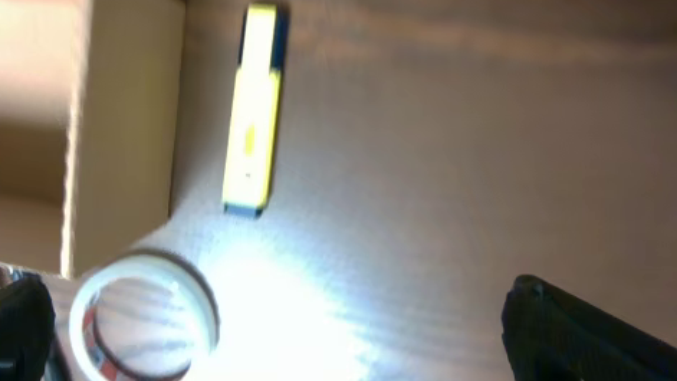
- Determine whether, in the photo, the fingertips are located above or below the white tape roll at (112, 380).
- Above.
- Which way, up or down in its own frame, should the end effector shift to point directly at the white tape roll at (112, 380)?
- Down.
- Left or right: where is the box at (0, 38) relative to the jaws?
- Left.
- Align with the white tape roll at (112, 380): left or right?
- Left.
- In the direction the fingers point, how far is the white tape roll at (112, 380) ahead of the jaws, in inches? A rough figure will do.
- 5 inches.
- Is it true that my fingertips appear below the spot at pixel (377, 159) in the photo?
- Yes.
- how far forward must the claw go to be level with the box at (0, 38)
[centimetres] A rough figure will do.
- 22 centimetres.
